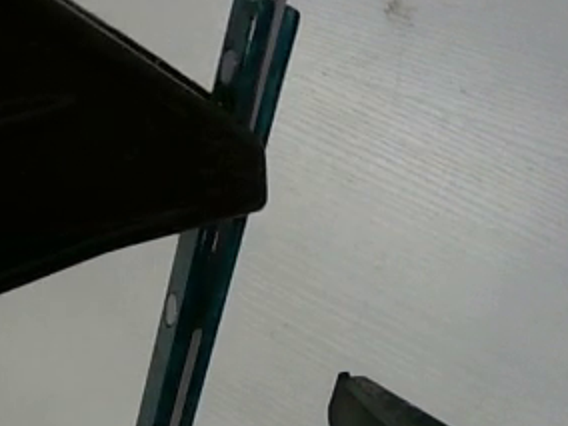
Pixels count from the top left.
Query: In this picture, how far from the camera is point (15,23)? In cm, please. Tell me briefly.
Result: 10.3 centimetres, roughly.
Query: point (389,153) or point (181,187) nearer to camera
Answer in a sentence.
Result: Point (181,187) is in front.
Query: Could you estimate how far point (469,17) is from the camera? In cm, please. Answer in a sentence.
Result: I'd estimate 41.7 centimetres.
Query: Report the depth value at point (547,95). In cm, please. Tell me briefly.
Result: Estimated at 39.8 centimetres.
